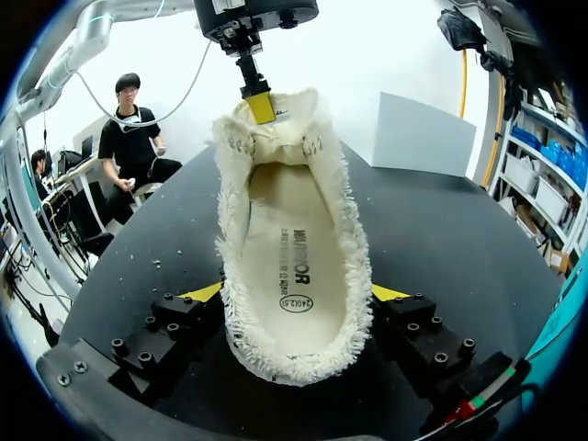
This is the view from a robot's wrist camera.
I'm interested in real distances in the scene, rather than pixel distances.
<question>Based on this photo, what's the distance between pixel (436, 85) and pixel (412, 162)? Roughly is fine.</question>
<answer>168 centimeters</answer>
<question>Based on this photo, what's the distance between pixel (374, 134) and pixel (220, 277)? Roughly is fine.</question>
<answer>32 centimeters</answer>
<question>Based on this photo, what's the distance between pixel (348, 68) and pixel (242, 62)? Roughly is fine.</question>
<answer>143 centimeters</answer>
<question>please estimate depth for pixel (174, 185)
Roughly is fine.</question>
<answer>27 centimeters</answer>
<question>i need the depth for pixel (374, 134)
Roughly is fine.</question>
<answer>30 centimeters</answer>
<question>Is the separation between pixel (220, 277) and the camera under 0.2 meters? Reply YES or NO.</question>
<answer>YES</answer>
